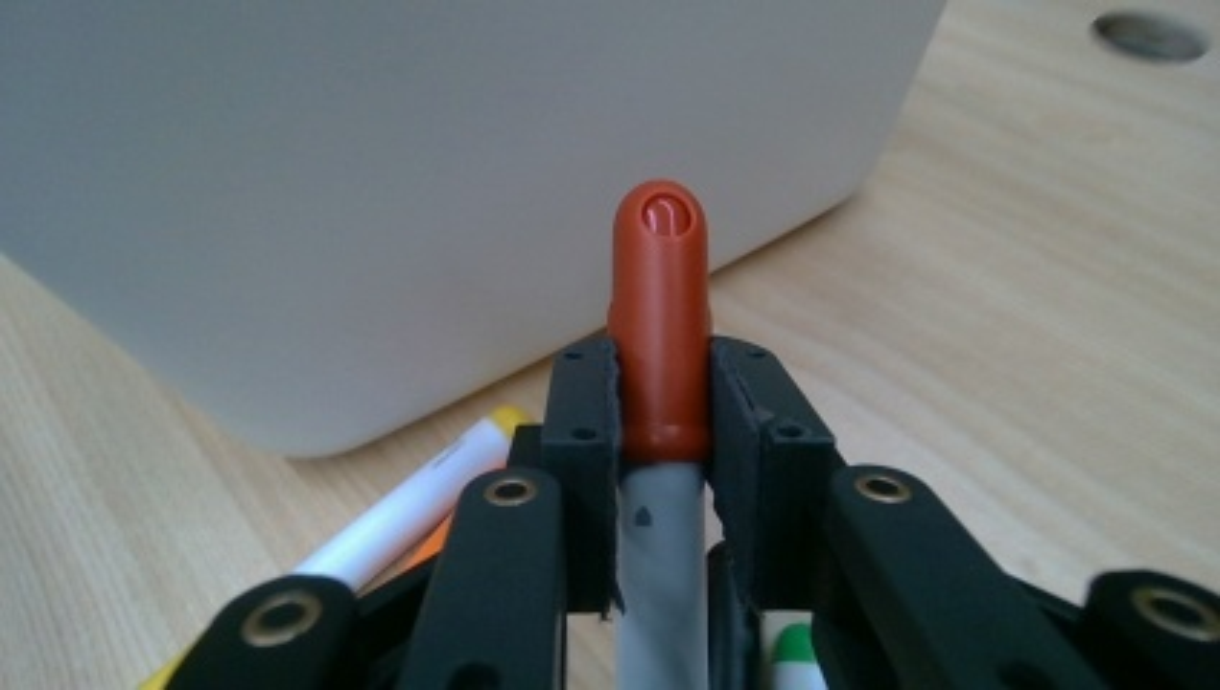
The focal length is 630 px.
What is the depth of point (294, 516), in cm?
17.5
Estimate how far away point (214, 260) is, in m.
0.111
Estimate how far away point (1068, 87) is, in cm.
28.4
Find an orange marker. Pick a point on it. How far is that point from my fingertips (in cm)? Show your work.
Where the fingertips would meet: at (658, 381), depth ≈ 11.2 cm
Orange marker: at (657, 320), depth ≈ 10.3 cm
Ahead = object depth - fingertip depth = 10.3 - 11.2 = -0.9 cm
Right of the fingertips ≈ -0.1 cm
Down from the fingertips ≈ -1.1 cm
Total distance = √(ahead² + right² + down²) = √((-0.9)² + (-0.1)² + (-1.1)²) = 1.4 cm
